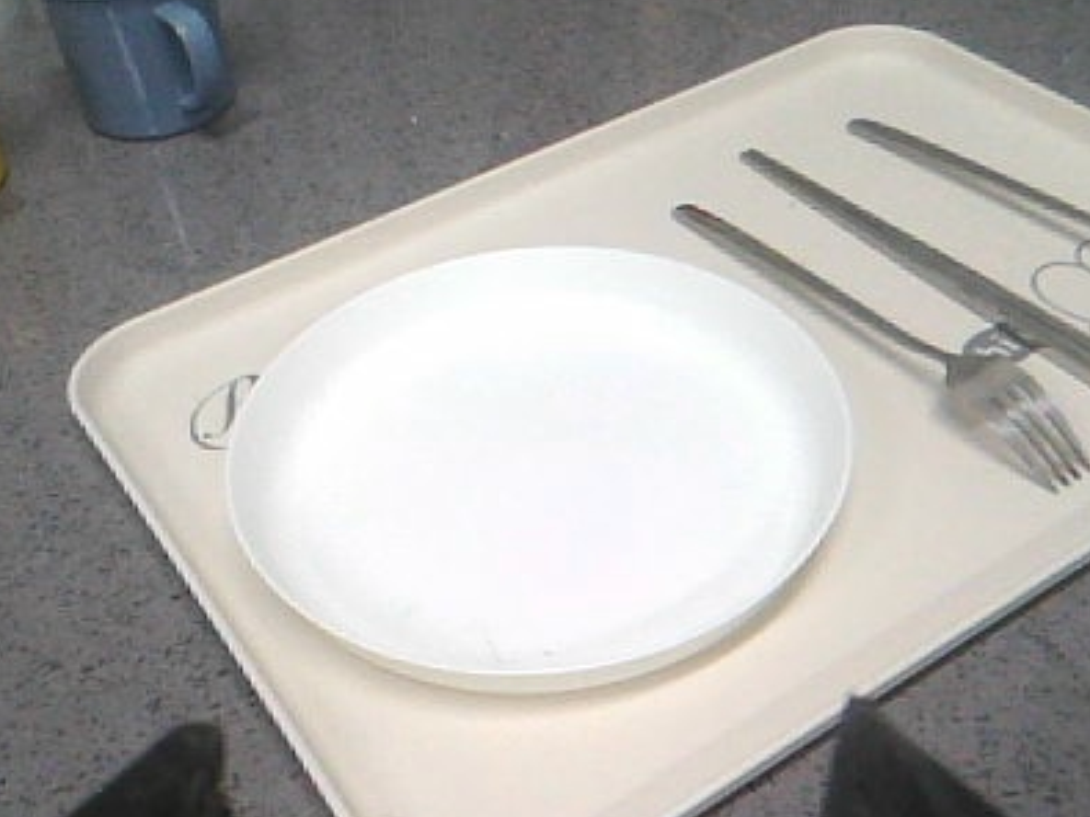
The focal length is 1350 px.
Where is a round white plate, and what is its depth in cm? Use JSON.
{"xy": [533, 470], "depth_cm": 41.0}
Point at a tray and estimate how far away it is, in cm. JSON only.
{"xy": [484, 807], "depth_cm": 33.1}
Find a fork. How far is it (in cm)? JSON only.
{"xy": [1000, 401], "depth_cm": 40.4}
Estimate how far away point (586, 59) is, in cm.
59.8
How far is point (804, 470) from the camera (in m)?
0.394
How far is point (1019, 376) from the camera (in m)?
0.409
